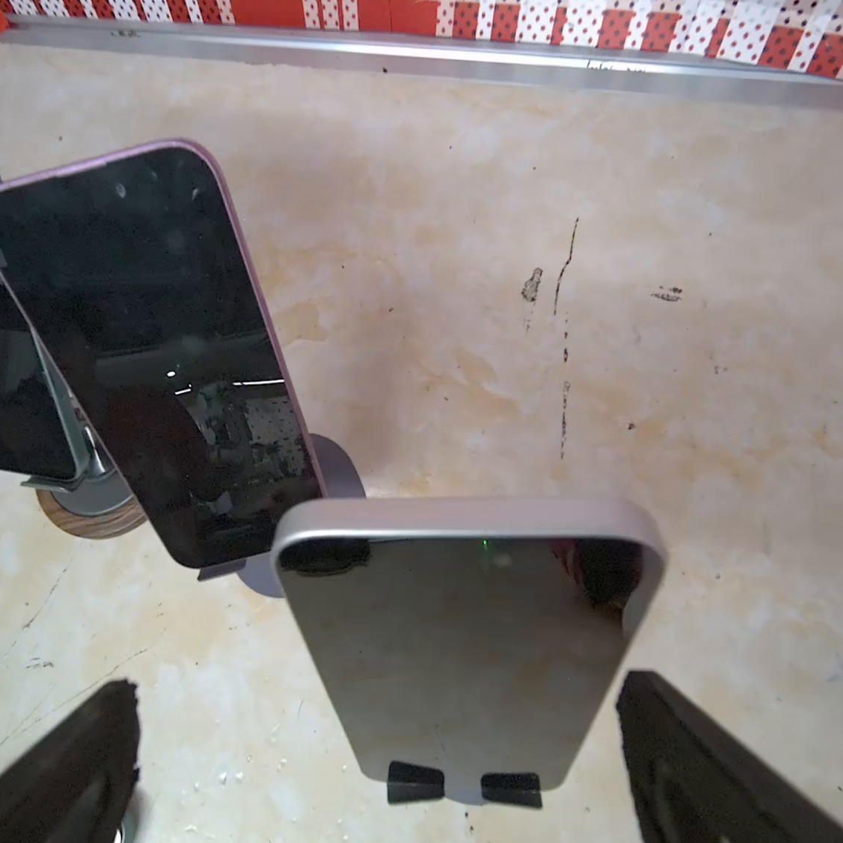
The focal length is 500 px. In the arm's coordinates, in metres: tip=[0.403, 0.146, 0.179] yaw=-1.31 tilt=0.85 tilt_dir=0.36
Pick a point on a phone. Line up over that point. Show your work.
Phone: at (110, 239)
Where the gripper would land: (395, 703)
Offset right in the image ≈ -0.081 m
Offset up in the image ≈ 0.117 m
Image right, in the arm's axes = (cos(yaw), sin(yaw)) = (cos(-1.31), sin(-1.31)) = (0.258, -0.966)
Image up, in the arm's axes = (-sin(yaw), cos(yaw)) = (0.966, 0.258)
Move = offset right * image right + offset up * image up = -0.081 * (0.258, -0.966) + 0.117 * (0.966, 0.258) = (0.092, 0.108) m
Goal = tip + move = (0.403, 0.146) + (0.092, 0.108) = (0.495, 0.254) m
Length of the move = sqrt(0.092^2 + 0.108^2) = 0.142 m
Lined up to begin with (within 0.02 m)? 0.142 >= 0.02, so no
